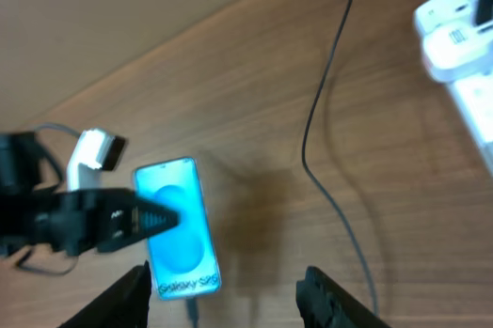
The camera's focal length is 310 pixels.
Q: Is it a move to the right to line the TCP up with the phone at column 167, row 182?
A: No
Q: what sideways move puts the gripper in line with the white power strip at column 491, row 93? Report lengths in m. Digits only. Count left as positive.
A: -0.243
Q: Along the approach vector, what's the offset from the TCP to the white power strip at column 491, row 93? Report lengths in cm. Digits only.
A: 21.2
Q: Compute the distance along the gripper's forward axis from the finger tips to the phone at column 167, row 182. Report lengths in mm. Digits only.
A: 212
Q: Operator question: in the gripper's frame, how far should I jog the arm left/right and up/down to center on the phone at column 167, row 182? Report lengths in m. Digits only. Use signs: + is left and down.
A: (0.063, 0.075)
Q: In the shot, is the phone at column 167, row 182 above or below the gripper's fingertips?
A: Above
